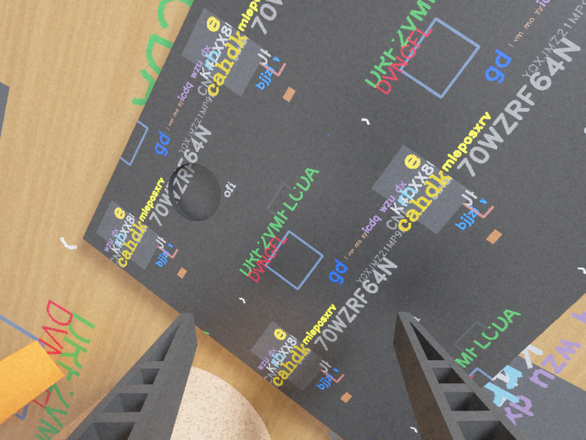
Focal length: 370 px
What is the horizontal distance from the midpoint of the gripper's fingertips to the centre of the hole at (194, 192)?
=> 70 millimetres.
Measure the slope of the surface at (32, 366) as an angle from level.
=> 90 degrees.
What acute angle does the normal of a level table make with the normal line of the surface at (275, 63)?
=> 0 degrees.
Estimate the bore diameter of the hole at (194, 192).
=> 26 millimetres.
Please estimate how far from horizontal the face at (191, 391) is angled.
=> 86 degrees.
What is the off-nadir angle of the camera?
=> 19 degrees.
